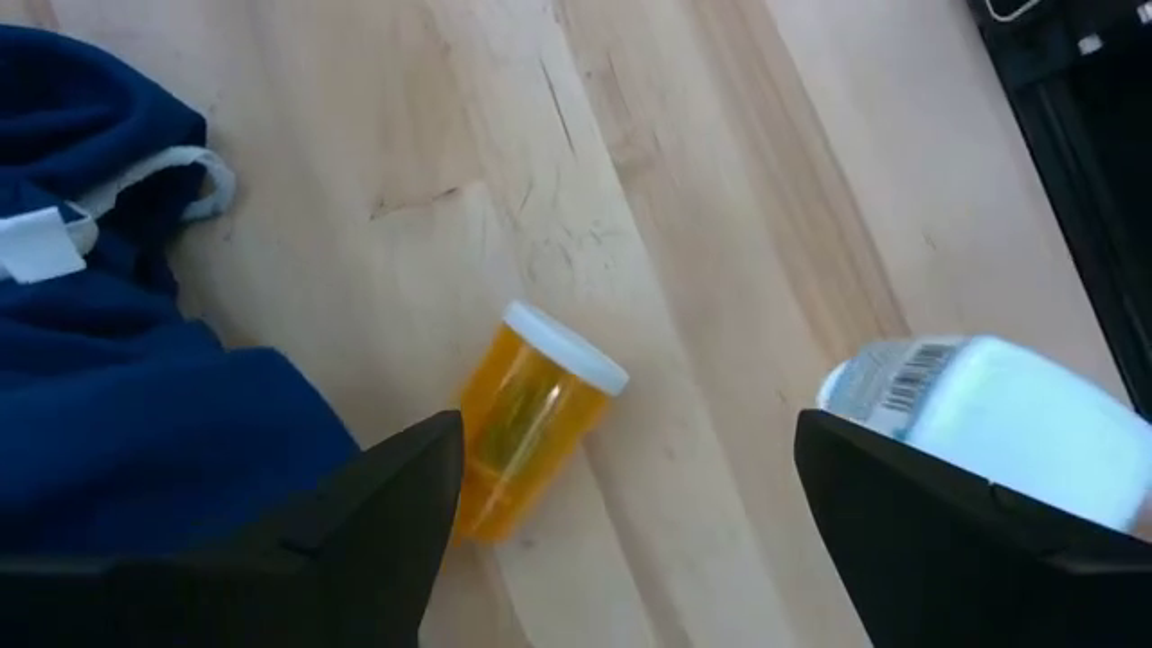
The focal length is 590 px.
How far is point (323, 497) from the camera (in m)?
0.07
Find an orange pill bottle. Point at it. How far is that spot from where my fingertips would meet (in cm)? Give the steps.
Where the fingertips would meet: pixel (635, 431), depth ≈ 11.0 cm
Orange pill bottle: pixel (546, 384), depth ≈ 17.3 cm
Forward = object depth - fingertip depth = 17.3 - 11.0 = 6.3 cm
Right of the fingertips ≈ -2.0 cm
Down from the fingertips ≈ -0.3 cm
Straight-line distance = √(forward² + right² + down²) = √(6.3² + (-2.0)² + (-0.3)²) = 6.6 cm
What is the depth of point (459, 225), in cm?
21.4
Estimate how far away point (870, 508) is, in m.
0.08
